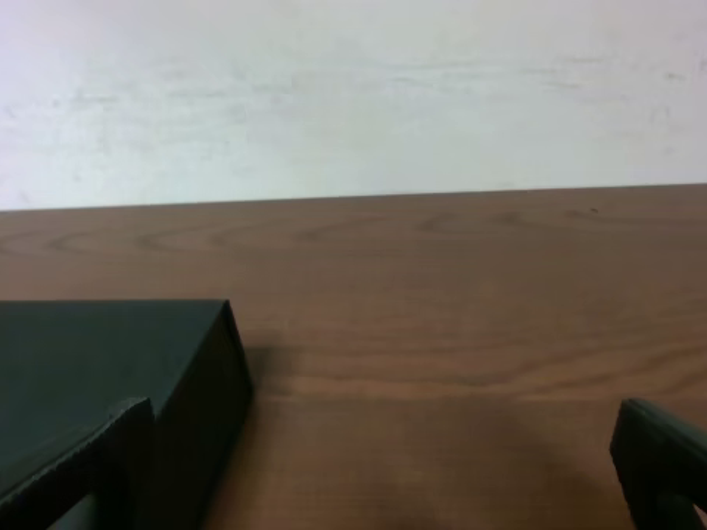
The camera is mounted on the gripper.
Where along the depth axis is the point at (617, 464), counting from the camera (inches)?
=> That's 3.6 inches.
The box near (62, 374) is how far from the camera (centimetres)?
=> It's 25.4 centimetres away.
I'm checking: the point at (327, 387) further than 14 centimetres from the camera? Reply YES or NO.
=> YES.
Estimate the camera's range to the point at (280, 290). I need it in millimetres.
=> Around 449 millimetres.
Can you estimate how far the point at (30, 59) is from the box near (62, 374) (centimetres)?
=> Close to 50.4 centimetres.
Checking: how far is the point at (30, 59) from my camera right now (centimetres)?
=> Approximately 58.5 centimetres.
